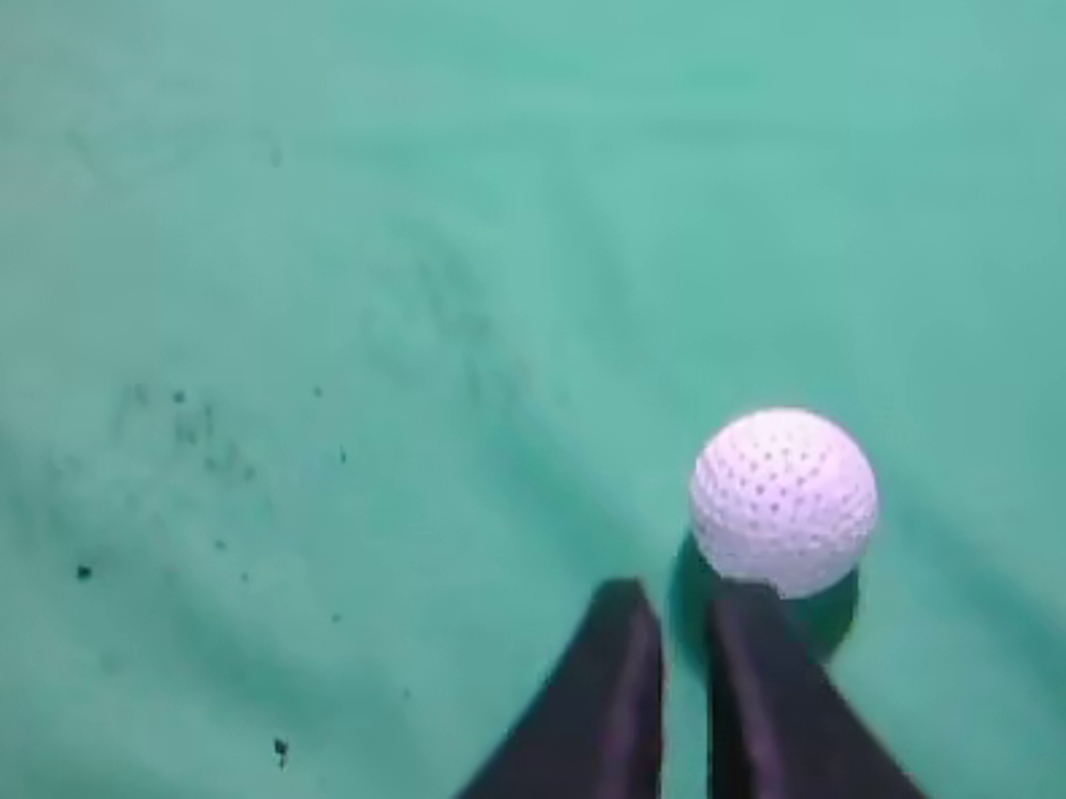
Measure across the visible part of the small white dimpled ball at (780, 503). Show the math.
Physical span ≈ 3.9 cm
Edge pixels: (692, 503), (878, 503)
Apparent span = 878 - 692 = 186 px
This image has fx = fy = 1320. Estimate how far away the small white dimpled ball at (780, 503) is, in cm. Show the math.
Depth = focal length · physical span / apparent span = 1320 · 3.9 / 186 = 27.7 cm
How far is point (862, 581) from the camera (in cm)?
29.7
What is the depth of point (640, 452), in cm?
31.8
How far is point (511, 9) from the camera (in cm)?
39.9
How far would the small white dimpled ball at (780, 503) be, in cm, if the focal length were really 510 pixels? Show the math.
Depth = focal length · physical span / apparent span = 510 · 3.9 / 186 = 10.7 cm
